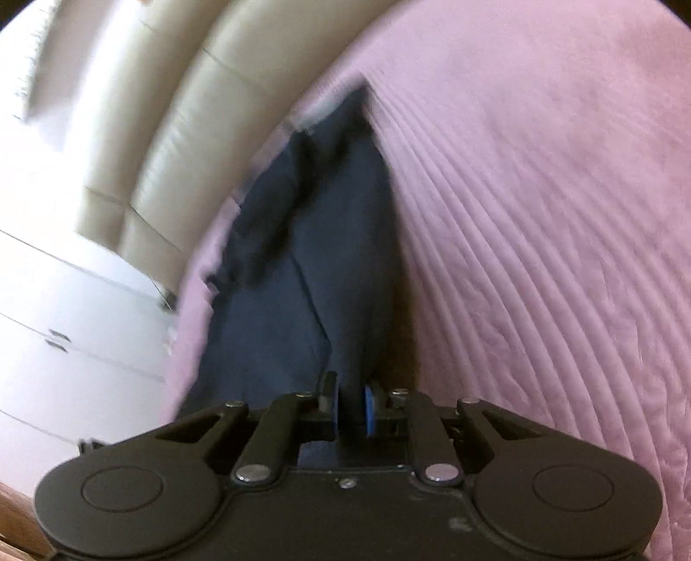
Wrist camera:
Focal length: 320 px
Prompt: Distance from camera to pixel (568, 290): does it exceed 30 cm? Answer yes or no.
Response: no

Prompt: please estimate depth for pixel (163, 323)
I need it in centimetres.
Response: about 165.7 cm

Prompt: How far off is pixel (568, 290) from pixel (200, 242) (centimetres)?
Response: about 119.2 cm

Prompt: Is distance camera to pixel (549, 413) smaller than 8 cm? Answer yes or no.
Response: no

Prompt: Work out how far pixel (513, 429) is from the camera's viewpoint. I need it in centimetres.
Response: about 6.9 cm

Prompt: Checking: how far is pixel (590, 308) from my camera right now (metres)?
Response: about 0.129 m

